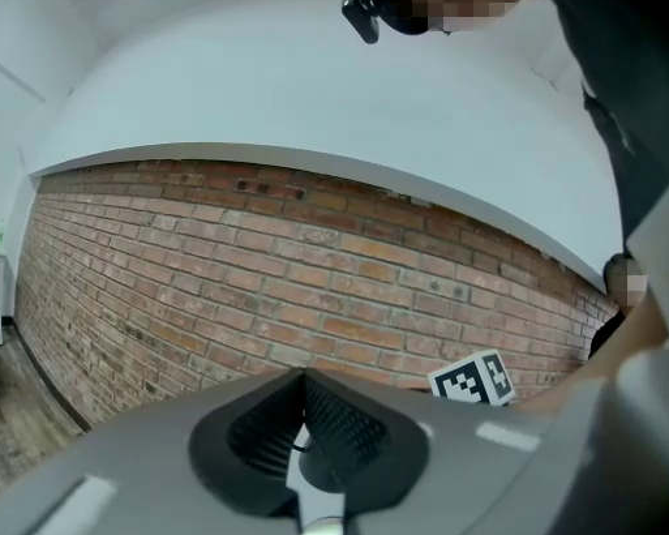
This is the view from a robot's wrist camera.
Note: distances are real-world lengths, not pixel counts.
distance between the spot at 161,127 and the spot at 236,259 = 21.0 inches
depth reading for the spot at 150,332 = 18.3 inches
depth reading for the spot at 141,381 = 17.0 inches
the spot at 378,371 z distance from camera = 20.0 inches
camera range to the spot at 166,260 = 19.9 inches
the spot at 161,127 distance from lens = 16.5 inches
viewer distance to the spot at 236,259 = 20.6 inches
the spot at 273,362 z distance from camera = 19.3 inches
